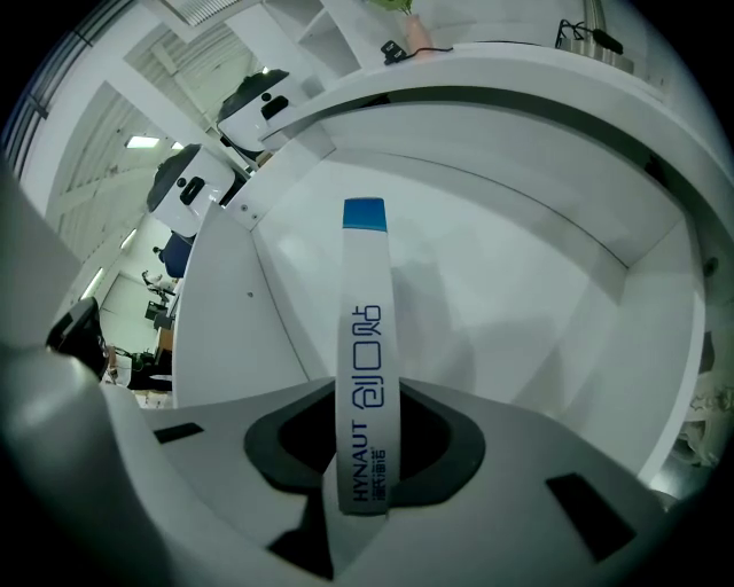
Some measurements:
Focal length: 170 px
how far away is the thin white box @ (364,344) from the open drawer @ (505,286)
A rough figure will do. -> The distance is about 0.11 m.
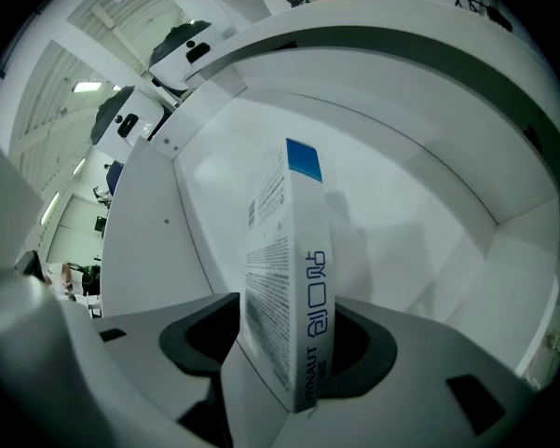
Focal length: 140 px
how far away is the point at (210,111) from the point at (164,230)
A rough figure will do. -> The distance is about 0.32 m.
